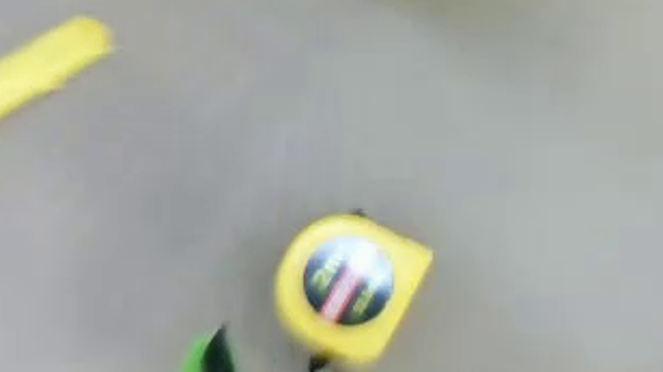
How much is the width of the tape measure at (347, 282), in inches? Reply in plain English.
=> The breadth of the tape measure at (347, 282) is about 2.2 inches.
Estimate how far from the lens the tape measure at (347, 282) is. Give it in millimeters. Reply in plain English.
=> The distance from the camera to the tape measure at (347, 282) is 325 millimeters.
